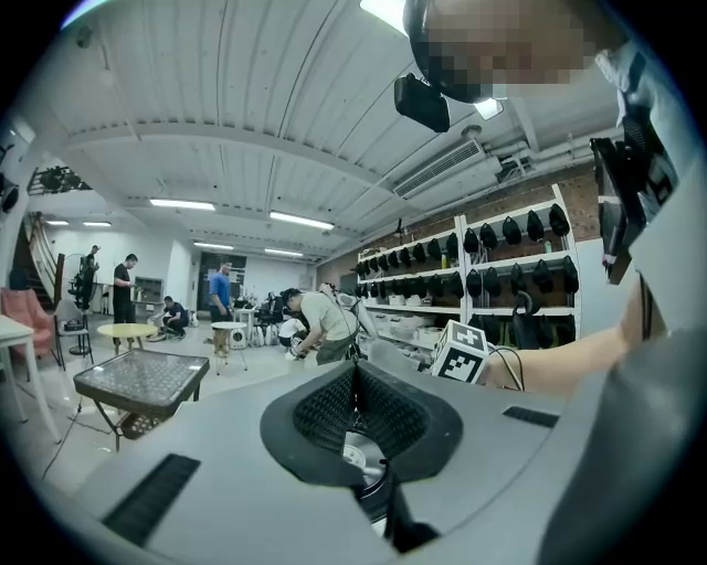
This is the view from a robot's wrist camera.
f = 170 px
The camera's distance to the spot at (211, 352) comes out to 2.4 meters.
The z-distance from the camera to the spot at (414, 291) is 2.1 meters.
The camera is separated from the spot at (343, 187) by 2.6 meters.
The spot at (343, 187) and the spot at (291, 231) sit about 2.3 meters from each other.
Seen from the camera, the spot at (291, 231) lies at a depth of 4.3 meters.
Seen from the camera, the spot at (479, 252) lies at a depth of 1.9 meters.
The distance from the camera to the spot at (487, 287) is 1.3 meters.
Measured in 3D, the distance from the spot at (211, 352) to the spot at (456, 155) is 4.8 meters.
